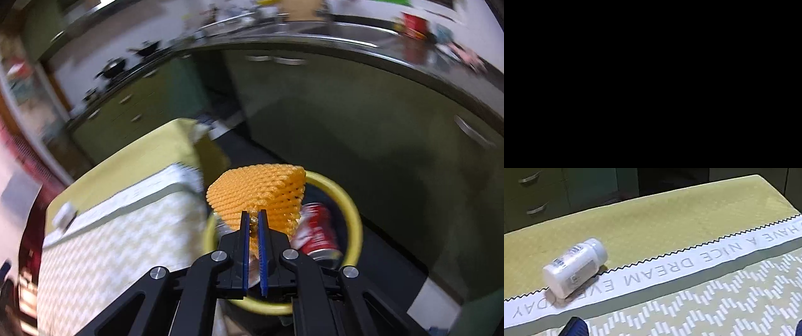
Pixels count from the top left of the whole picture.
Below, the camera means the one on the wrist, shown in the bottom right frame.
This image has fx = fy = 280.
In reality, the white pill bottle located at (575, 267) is 5cm wide.
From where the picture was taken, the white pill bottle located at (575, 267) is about 32cm away.
